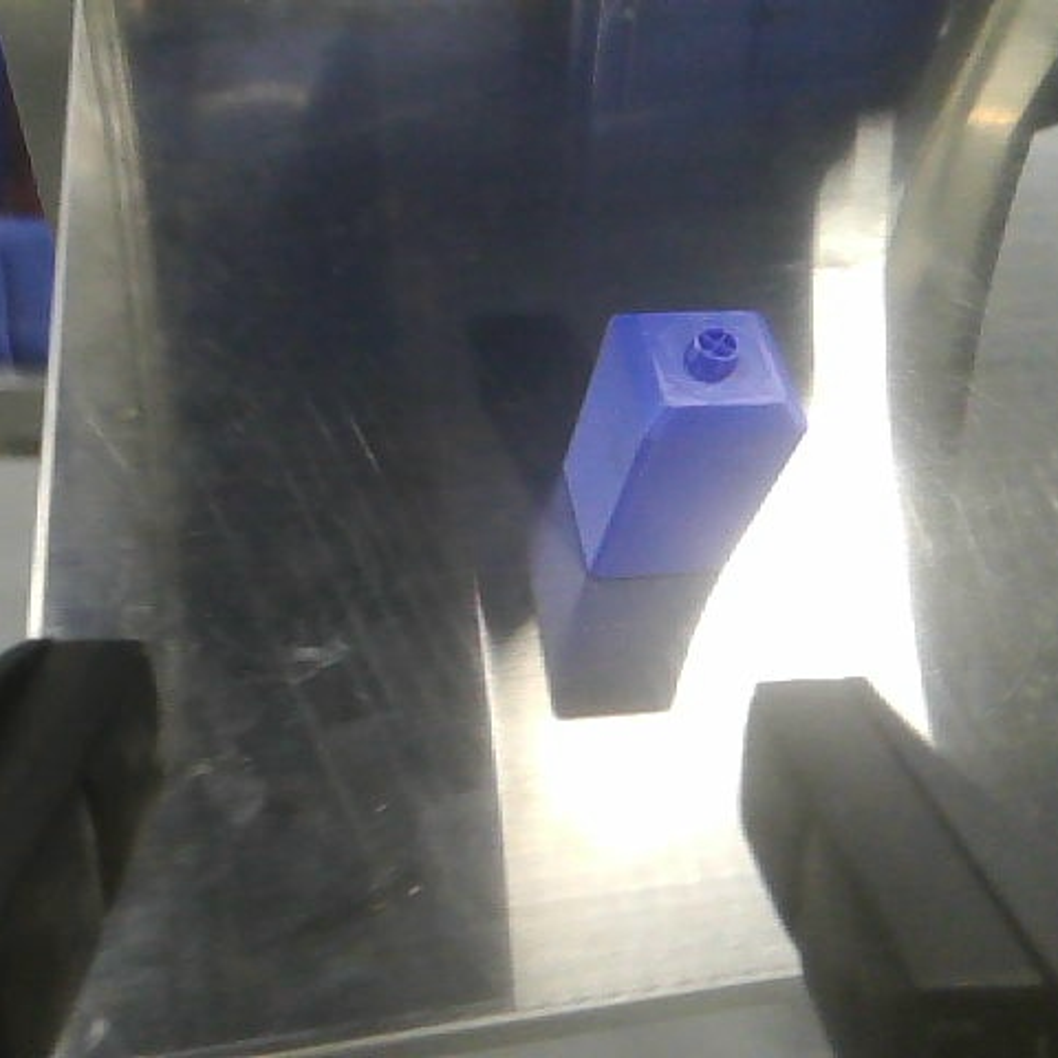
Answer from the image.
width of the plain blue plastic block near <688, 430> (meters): 0.066
